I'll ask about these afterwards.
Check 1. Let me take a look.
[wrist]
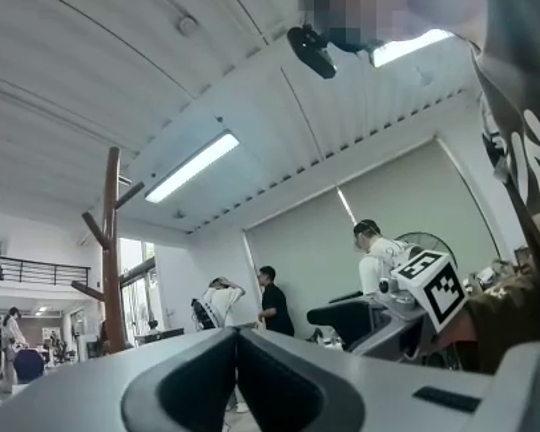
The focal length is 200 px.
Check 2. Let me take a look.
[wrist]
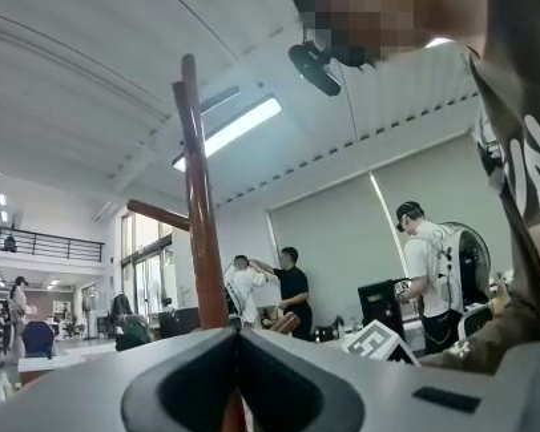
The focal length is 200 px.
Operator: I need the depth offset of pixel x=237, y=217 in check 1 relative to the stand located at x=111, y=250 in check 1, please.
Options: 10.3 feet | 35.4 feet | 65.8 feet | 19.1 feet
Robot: 10.3 feet
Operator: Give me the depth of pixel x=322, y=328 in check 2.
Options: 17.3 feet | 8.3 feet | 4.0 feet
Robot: 8.3 feet
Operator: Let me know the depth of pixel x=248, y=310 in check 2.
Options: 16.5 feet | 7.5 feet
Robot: 7.5 feet
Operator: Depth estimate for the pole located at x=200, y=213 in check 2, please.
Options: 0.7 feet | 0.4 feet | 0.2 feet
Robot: 0.7 feet
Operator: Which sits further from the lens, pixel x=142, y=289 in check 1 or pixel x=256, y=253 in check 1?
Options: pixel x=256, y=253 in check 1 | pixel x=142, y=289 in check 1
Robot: pixel x=142, y=289 in check 1
